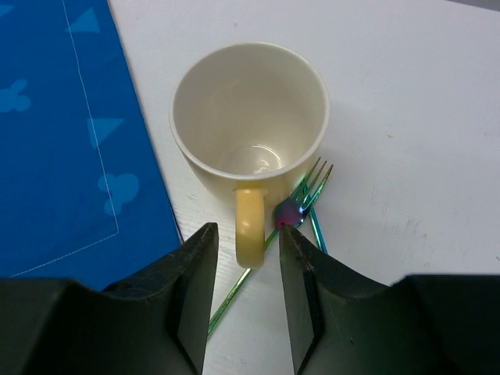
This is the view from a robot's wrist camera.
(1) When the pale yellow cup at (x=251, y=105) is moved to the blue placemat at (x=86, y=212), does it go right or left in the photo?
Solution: left
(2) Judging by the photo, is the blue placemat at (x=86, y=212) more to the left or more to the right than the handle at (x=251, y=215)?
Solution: left
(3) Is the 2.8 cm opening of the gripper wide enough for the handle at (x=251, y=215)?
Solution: yep
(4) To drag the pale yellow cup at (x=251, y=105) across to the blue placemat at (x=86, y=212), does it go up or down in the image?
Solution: down
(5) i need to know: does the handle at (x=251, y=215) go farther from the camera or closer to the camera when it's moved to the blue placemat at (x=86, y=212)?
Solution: farther
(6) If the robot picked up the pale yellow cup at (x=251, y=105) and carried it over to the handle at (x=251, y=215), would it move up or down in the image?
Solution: down
